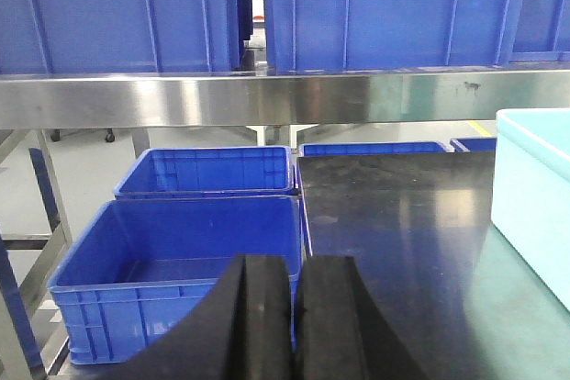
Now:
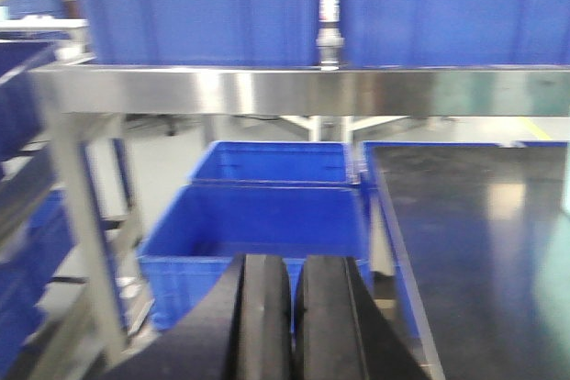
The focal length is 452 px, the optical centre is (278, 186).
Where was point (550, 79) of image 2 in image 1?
[478, 82]
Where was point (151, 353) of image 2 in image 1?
on the gripper
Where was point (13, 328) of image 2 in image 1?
out of view
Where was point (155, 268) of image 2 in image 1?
[70, 298]
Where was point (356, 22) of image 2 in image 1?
[279, 23]
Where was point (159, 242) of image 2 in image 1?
[76, 268]
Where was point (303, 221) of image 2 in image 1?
[241, 232]
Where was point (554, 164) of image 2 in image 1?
[482, 171]
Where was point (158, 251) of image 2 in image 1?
[73, 279]
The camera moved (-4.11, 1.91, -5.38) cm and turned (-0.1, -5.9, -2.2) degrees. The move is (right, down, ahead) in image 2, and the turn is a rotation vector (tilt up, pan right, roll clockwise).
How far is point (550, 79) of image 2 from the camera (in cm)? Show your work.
Same point in image 1: (478, 82)
Lens distortion: small
With the camera's turn undone = (478, 82) rotated by (0.1, 5.9, 2.2) degrees = (541, 85)
Disparity in x = 541 - 550 = -9 px, too small to triangulate
Depth by eye: about 57.2 cm
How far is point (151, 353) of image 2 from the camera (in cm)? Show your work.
Same point in image 1: it moves with the camera, so can't triangulate
Depth by eye: about 7.2 cm
